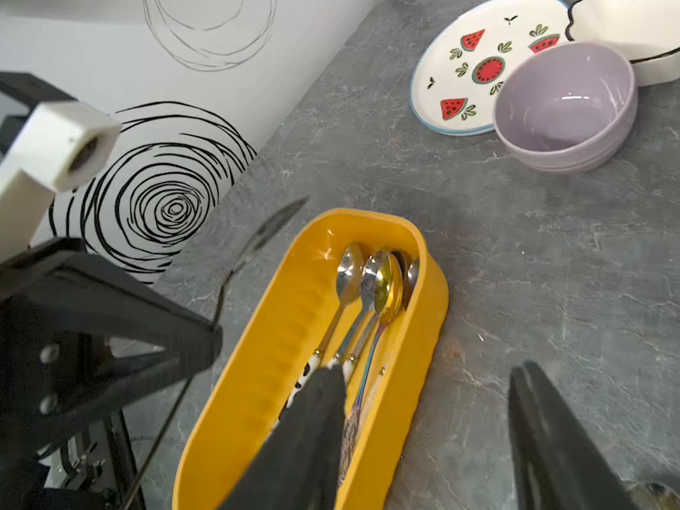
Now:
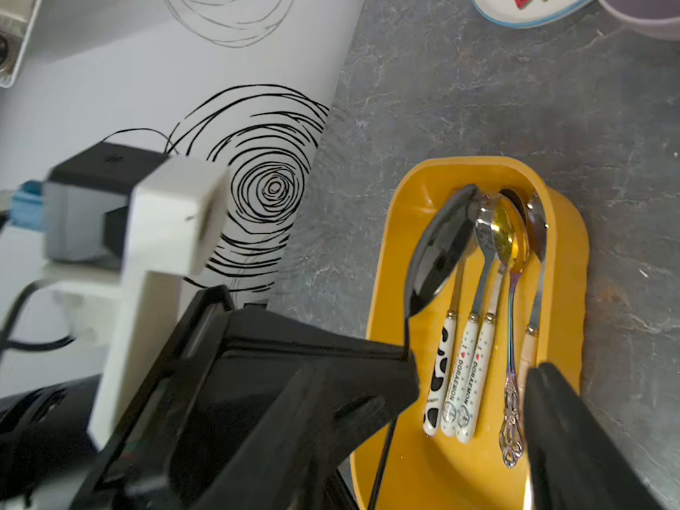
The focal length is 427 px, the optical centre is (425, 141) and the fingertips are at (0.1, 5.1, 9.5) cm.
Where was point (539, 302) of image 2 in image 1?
[394, 345]
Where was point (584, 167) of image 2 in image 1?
[460, 249]
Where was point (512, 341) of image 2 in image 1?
[365, 380]
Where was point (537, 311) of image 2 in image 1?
[391, 354]
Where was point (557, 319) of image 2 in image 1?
[402, 359]
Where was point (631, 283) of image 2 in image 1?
[470, 344]
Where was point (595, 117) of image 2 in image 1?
[476, 213]
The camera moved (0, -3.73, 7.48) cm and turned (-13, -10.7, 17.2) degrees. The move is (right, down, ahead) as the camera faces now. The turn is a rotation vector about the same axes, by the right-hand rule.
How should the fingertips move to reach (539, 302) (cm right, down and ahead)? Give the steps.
In image 1: (394, 345)
Lens distortion: small
Without the rotation = (394, 345) rotated by (13, 10.7, -17.2) degrees = (517, 228)
Disparity in y = 228 - 302 = -74 px
Pixels from centre = 228 - 141 = 87 px
Depth = (focal length · move down - pixels from centre · move ahead) / disparity = (427 · (-3.73) - 87 · 7.48) / (-74) = (-1592.71 - 650.76) / (-74) = -2243.47 / (-74) = 30.3 cm
Right of the camera ≈ 8.1 cm
Down from the camera ≈ 10.7 cm
Offset = (right, down, depth) - fingertips = (8.1, 10.7, 30.3) - (0.1, 5.1, 9.5) = (8.0, 5.6, 20.8) cm
If I closed now, would that point be between the fingertips? no
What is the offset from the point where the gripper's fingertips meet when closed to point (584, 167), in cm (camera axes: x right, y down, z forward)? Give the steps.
In image 1: (460, 249)
Lens distortion: small, but non-square pixels can throw off triangulation
Depth by eye ≈ 31.1 cm
Right of the camera = (x - centre x) · depth / focal length = (584 - 425) · 31.1 / 427 = 11.6 cm
Down from the camera = (y - centre y) · depth / focal length = (167 - 141) · 31.1 / 427 = 1.9 cm
Offset = (right, down, depth) - fingertips = (11.6, 1.9, 31.1) - (0.1, 5.1, 9.5) = (11.5, -3.2, 21.6) cm
If I closed now, would that point be between the fingertips? no
